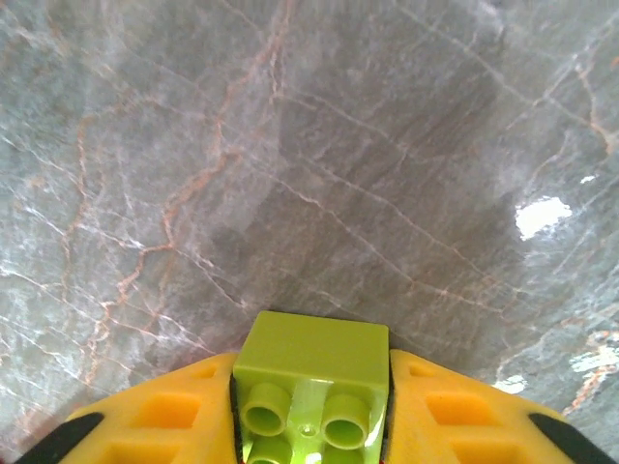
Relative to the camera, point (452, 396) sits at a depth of seven centimetres.
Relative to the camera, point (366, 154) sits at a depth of seven centimetres.
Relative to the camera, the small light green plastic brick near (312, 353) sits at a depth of eight centimetres.
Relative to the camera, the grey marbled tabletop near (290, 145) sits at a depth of eight centimetres.
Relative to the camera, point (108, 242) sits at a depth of ten centimetres.
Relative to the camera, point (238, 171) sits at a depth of eight centimetres.
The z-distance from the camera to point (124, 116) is eight centimetres.
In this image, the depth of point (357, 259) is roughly eight centimetres.
